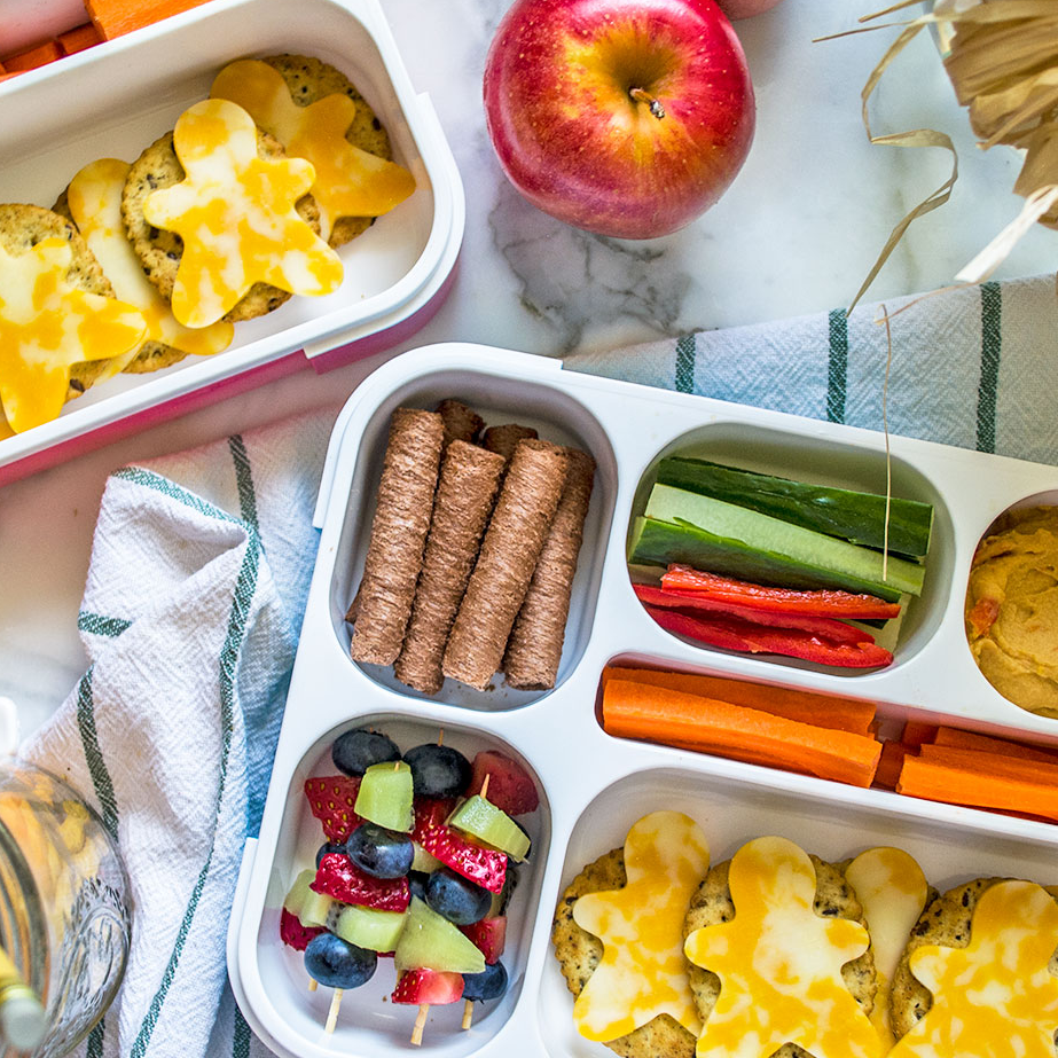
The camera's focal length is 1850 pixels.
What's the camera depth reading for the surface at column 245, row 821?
Close to 44.8 cm.
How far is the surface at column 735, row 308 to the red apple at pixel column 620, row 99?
The distance is about 7.2 cm.
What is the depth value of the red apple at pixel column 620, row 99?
Depth: 42.9 cm.
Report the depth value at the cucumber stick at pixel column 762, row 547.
Somewhere near 43.7 cm.
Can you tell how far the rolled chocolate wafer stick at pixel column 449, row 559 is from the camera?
Roughly 44.6 cm.
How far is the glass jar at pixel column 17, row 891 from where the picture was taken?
Around 35.2 cm.
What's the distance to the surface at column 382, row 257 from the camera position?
Roughly 48.0 cm from the viewpoint.
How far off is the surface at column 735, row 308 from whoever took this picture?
Depth: 47.6 cm.
